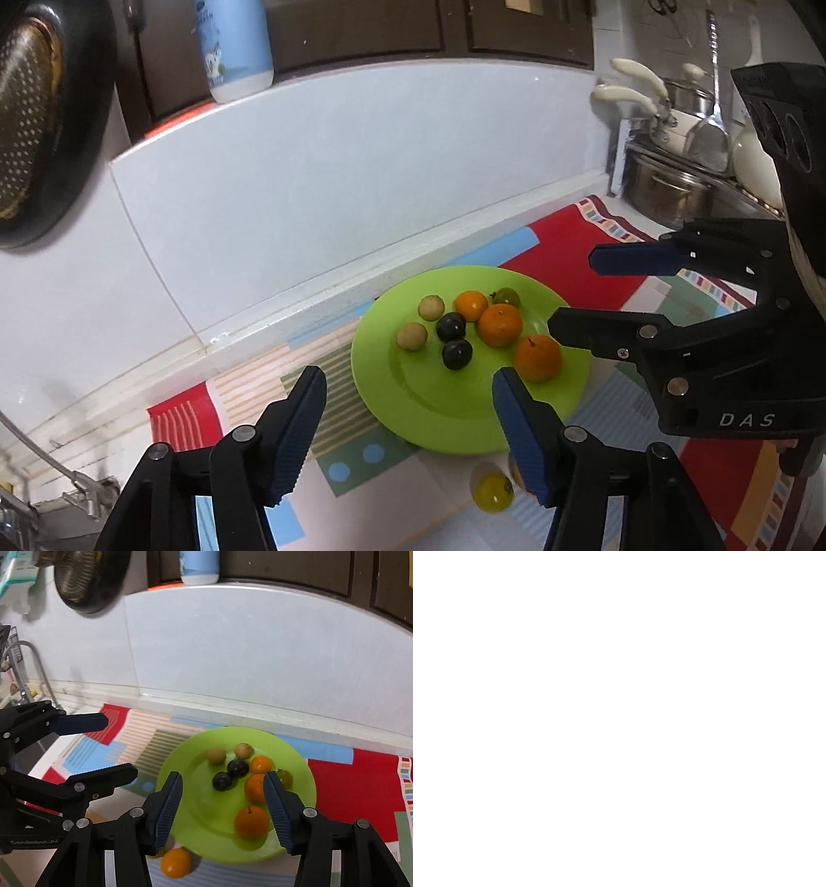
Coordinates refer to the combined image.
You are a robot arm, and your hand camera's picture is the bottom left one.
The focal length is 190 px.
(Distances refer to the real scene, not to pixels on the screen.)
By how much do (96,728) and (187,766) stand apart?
6.02 inches

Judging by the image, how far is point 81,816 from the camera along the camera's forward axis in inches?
3.28

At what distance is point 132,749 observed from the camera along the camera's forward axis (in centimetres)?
32.1

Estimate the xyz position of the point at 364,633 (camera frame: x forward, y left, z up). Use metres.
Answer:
(0.177, -0.214, 0.122)

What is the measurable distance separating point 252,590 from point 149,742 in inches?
11.58

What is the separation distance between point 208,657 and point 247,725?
0.13 m

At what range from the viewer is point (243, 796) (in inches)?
9.48

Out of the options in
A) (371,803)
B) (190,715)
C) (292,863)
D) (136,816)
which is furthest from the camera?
(190,715)

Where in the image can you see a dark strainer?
[90, 559]

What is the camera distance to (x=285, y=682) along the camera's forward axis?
27.2cm

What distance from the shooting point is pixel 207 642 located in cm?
27.3

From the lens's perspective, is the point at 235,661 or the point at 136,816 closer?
the point at 136,816

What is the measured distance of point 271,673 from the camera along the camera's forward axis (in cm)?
27.1

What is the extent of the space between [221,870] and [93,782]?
0.17 m

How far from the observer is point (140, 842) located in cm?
6.4

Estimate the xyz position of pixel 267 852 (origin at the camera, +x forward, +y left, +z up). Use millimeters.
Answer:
(167, -64, -148)

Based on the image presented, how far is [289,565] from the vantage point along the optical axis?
209mm

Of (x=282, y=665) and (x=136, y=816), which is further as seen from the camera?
(x=282, y=665)
